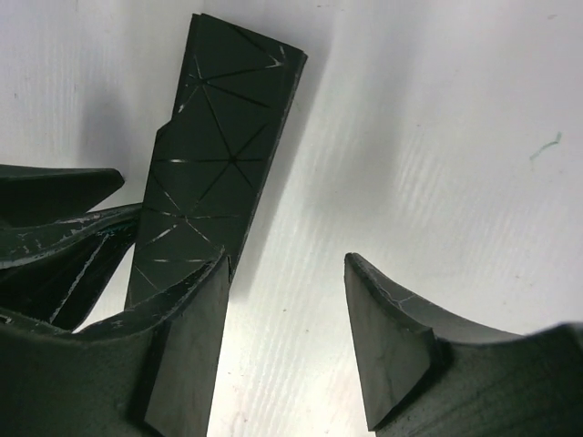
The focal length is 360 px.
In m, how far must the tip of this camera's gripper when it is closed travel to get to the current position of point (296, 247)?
0.07

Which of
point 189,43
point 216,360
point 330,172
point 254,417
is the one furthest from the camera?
point 254,417

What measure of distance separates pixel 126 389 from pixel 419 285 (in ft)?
0.60

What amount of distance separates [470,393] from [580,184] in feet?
0.57

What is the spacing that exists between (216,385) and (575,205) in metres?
0.25

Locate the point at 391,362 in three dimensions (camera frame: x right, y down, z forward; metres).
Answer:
(0.023, 0.034, 0.083)

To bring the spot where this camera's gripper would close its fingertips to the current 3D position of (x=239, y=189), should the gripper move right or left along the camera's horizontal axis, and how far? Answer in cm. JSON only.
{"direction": "left", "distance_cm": 2.4}

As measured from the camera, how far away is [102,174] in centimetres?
20.2

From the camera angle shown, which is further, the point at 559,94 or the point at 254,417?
the point at 254,417

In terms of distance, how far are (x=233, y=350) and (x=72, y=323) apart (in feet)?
0.35

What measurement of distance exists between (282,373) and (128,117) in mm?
194

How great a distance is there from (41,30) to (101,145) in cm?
6.8

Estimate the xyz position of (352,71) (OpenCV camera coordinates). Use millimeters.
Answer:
(30, -74, 177)

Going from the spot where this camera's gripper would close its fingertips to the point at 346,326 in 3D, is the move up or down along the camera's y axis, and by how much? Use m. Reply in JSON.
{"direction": "down", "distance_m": 0.051}

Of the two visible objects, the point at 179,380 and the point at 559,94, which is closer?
the point at 179,380

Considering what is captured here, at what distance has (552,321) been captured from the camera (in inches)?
7.93

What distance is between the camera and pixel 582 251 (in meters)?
0.19

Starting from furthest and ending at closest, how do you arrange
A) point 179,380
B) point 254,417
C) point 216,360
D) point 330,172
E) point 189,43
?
1. point 254,417
2. point 330,172
3. point 189,43
4. point 216,360
5. point 179,380

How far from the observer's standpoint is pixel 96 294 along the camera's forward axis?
0.19m

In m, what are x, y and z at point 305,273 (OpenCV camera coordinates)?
(0.009, 0.033, 0.219)

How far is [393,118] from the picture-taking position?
0.18 meters

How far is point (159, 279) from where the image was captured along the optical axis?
194mm

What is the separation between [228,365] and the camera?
0.835 feet

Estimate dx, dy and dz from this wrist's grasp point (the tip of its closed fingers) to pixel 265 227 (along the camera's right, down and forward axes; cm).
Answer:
(-1.4, -1.2, 6.4)

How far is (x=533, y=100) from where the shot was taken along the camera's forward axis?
16.7 cm

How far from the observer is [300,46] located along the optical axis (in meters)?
0.18

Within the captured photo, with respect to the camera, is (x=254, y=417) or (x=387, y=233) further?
(x=254, y=417)
